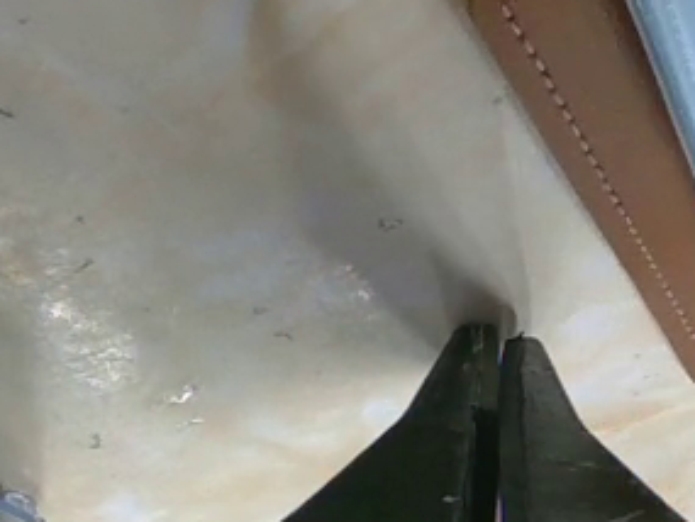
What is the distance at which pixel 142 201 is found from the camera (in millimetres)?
114

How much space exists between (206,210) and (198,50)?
0.022 metres

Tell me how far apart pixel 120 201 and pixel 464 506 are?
0.050m

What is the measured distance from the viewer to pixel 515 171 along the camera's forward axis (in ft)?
0.402

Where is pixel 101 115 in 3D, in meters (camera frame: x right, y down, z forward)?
(-0.023, -0.014, 0.104)

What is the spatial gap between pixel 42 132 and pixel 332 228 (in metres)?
0.034

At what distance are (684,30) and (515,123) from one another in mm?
22

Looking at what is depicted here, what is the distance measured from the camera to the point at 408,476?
0.303 feet

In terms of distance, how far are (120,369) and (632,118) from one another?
0.228 ft

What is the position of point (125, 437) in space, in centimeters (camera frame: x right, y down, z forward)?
(-2.9, 2.4, 14.8)

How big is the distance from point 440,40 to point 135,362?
5.8 centimetres

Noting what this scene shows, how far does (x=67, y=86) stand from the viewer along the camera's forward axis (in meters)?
0.100

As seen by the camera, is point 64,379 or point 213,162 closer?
point 213,162

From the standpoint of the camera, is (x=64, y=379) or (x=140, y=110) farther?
(x=64, y=379)

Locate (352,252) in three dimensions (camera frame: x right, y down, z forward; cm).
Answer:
(0.1, -0.1, 12.8)

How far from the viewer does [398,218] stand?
0.408 ft

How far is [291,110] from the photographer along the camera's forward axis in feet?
0.355

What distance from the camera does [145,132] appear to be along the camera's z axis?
0.351 feet

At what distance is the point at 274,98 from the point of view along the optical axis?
107 mm

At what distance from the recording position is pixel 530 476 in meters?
0.091
